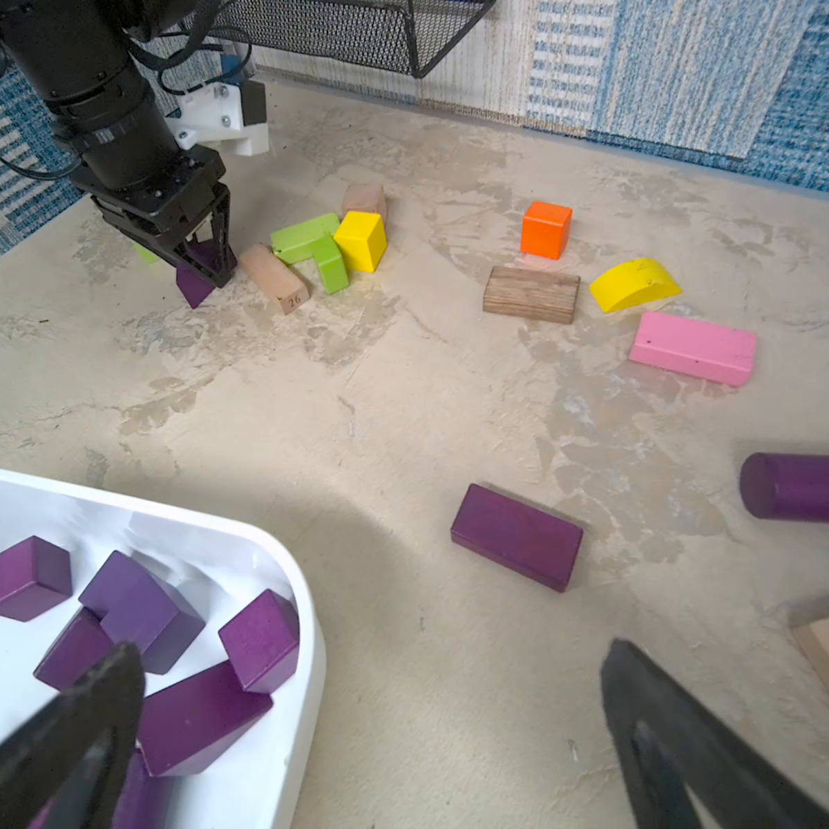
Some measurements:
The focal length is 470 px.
Q: If you subtract the horizontal image position of the purple oblong brick at [516, 536] from that of the small dark purple matte brick at [194, 287], measured from the left edge, is the result positive?
A: No
Q: Which statement about distance from the camera is false: the purple oblong brick at [516, 536] is nearer or the small dark purple matte brick at [194, 287] is nearer?
A: The small dark purple matte brick is nearer
Q: If a tool must reach the small dark purple matte brick at [194, 287] from the side facing the purple oblong brick at [516, 536], is that left or right, from the camera's view?
A: Right
Q: With only the camera's flash as light, would the small dark purple matte brick at [194, 287] receive more flash light than the purple oblong brick at [516, 536]?
A: No
Q: If the robot must leave behind whichever item appears nearer the bottom of the photo, which of the small dark purple matte brick at [194, 287] or the purple oblong brick at [516, 536] does it take?
A: The small dark purple matte brick
